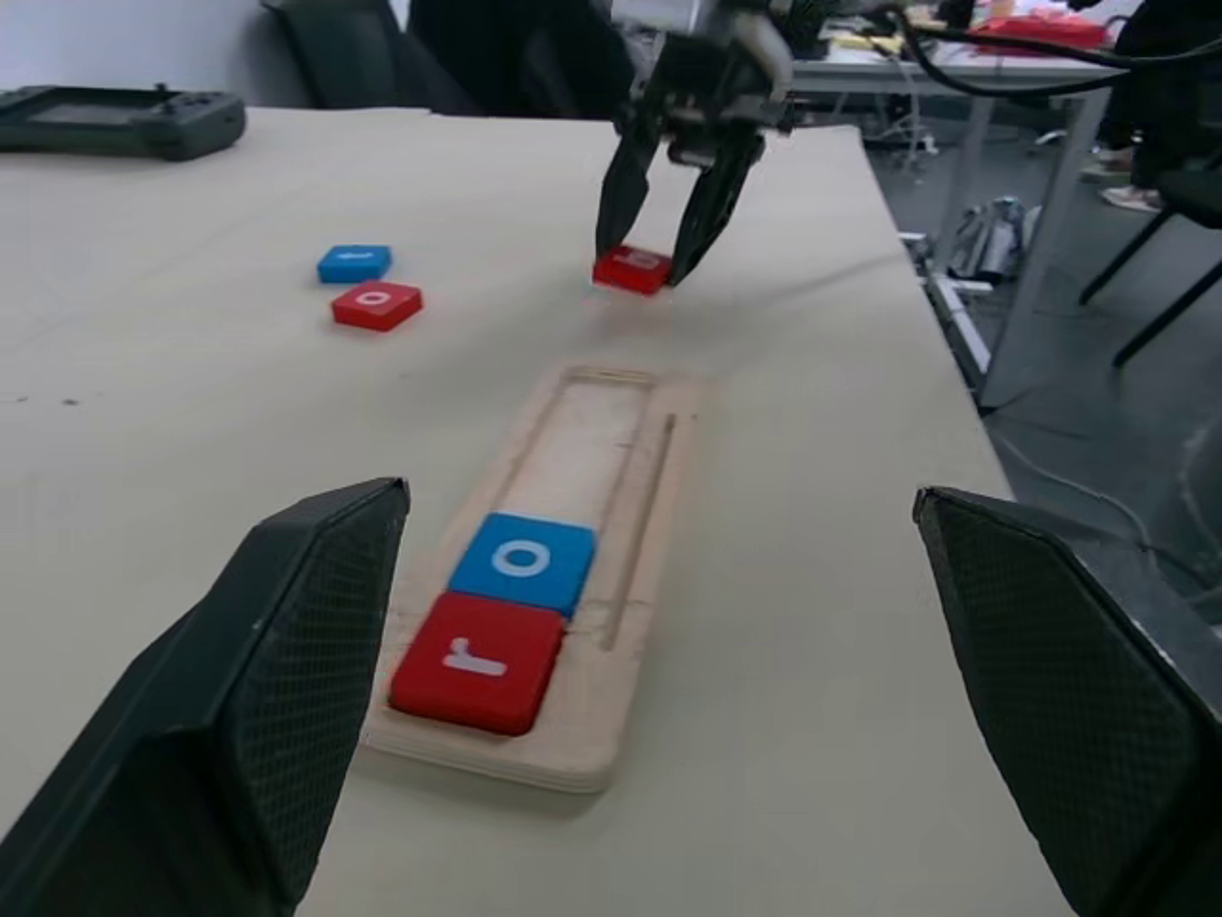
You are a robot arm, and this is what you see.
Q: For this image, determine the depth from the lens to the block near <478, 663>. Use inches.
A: ~6.7 inches.
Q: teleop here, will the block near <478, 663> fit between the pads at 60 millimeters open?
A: Yep.
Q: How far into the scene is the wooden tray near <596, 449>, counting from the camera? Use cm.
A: ~25.7 centimeters.
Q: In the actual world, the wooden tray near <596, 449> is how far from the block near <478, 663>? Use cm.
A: ~10.3 centimeters.
